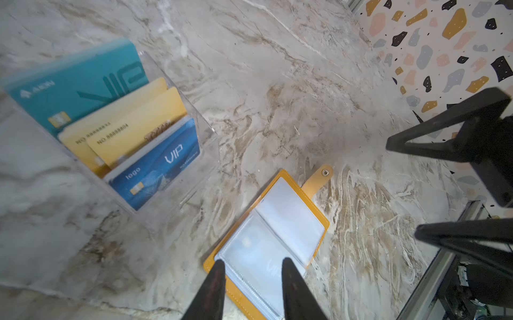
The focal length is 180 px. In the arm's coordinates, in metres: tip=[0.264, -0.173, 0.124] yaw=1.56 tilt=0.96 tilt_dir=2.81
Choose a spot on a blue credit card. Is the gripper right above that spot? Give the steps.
Blue credit card: at (152, 172)
Going straight down, the gripper lands at: (207, 265)
Error right in the picture ≈ -0.063 m
Error up in the picture ≈ 0.073 m
Picture right, in the arm's axes = (cos(yaw), sin(yaw)) = (cos(1.56), sin(1.56)) = (0.011, 1.000)
Picture up, in the arm's axes = (-sin(yaw), cos(yaw)) = (-1.000, 0.011)
Move = error right × picture right + error up × picture up = -0.063 × (0.011, 1.000) + 0.073 × (-1.000, 0.011) = (-0.074, -0.062) m
Target = tip + move = (0.264, -0.173) + (-0.074, -0.062) = (0.190, -0.235) m
Length of the move = √((-0.074)² + (-0.062)²) = 0.097 m
Lined up (within 0.02 m)? 0.097 ≥ 0.02, so no
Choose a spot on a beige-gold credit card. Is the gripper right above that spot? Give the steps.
Beige-gold credit card: at (115, 143)
Going straight down, the gripper lands at: (207, 265)
Error right in the picture ≈ -0.091 m
Error up in the picture ≈ 0.085 m
Picture right, in the arm's axes = (cos(yaw), sin(yaw)) = (cos(1.56), sin(1.56)) = (0.011, 1.000)
Picture up, in the arm's axes = (-sin(yaw), cos(yaw)) = (-1.000, 0.011)
Move = error right × picture right + error up × picture up = -0.091 × (0.011, 1.000) + 0.085 × (-1.000, 0.011) = (-0.086, -0.090) m
Target = tip + move = (0.264, -0.173) + (-0.086, -0.090) = (0.178, -0.263) m
Length of the move = √((-0.086)² + (-0.090)²) = 0.124 m
Lined up (within 0.02 m)? 0.124 ≥ 0.02, so no
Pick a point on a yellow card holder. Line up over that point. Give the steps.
Yellow card holder: at (323, 175)
Going straight down, the gripper lands at: (207, 265)
Error right in the picture ≈ 0.158 m
Error up in the picture ≈ 0.110 m
Picture right, in the arm's axes = (cos(yaw), sin(yaw)) = (cos(1.56), sin(1.56)) = (0.011, 1.000)
Picture up, in the arm's axes = (-sin(yaw), cos(yaw)) = (-1.000, 0.011)
Move = error right × picture right + error up × picture up = 0.158 × (0.011, 1.000) + 0.110 × (-1.000, 0.011) = (-0.108, 0.159) m
Target = tip + move = (0.264, -0.173) + (-0.108, 0.159) = (0.156, -0.014) m
Length of the move = √((-0.108)² + 0.159²) = 0.192 m
Lined up already (within 0.02 m)? 0.192 ≥ 0.02, so no
